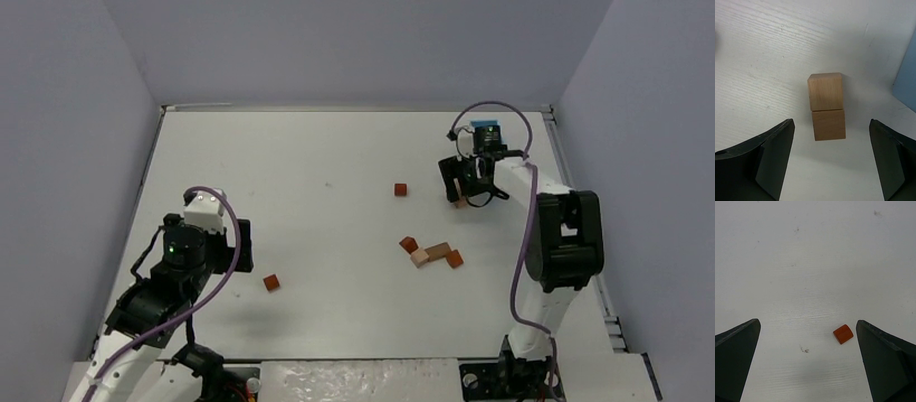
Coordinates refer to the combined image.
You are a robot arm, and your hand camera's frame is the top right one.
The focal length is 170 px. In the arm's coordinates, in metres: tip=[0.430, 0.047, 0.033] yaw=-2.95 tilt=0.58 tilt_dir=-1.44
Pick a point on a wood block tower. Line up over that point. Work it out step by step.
Wood block tower: pixel (826, 104)
Going straight down, the gripper lands at: (830, 122)
Offset right in the picture ≈ -0.004 m
Offset up in the picture ≈ 0.017 m
Picture right, in the arm's axes = (cos(yaw), sin(yaw)) = (cos(-2.95), sin(-2.95)) = (-0.982, -0.190)
Picture up, in the arm's axes = (-sin(yaw), cos(yaw)) = (0.190, -0.982)
Move = offset right × picture right + offset up × picture up = -0.004 × (-0.982, -0.190) + 0.017 × (0.190, -0.982) = (0.007, -0.016) m
Target = tip + move = (0.430, 0.047) + (0.007, -0.016) = (0.437, 0.031) m
Length of the move = √(0.007² + (-0.016)²) = 0.017 m
Lined up before moving (within 0.02 m)? 0.017 < 0.02, so yes
